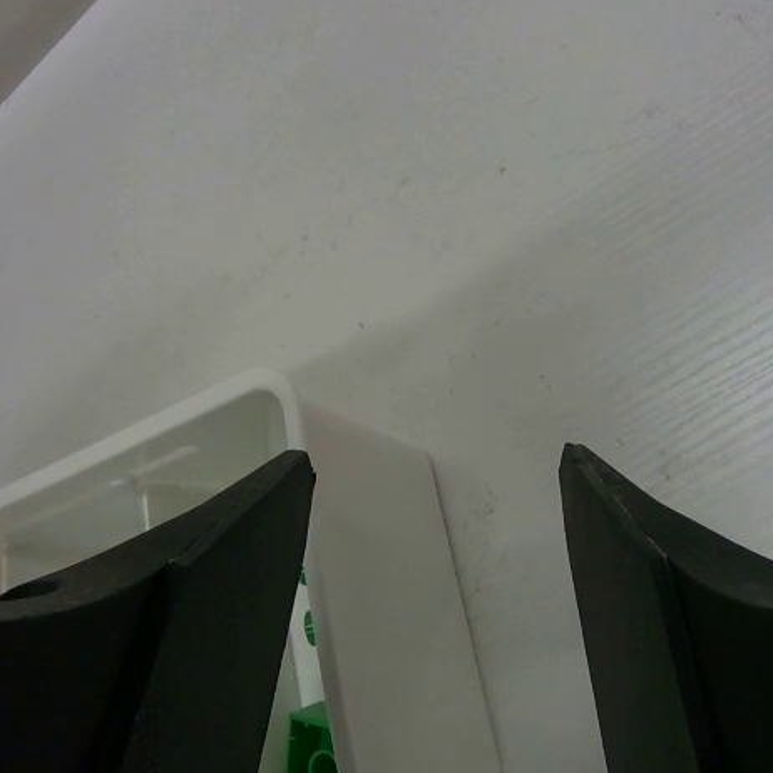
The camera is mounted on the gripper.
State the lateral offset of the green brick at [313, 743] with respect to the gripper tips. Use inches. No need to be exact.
left 2

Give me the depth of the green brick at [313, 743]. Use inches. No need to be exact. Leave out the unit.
9

